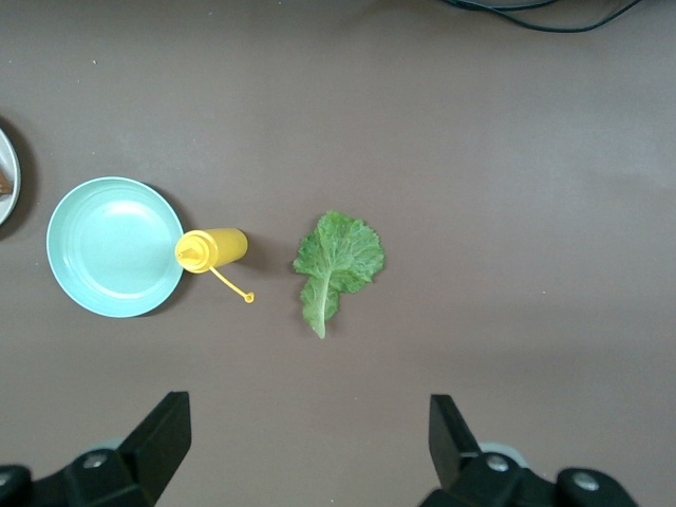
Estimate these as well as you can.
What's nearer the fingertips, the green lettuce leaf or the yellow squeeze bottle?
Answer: The yellow squeeze bottle
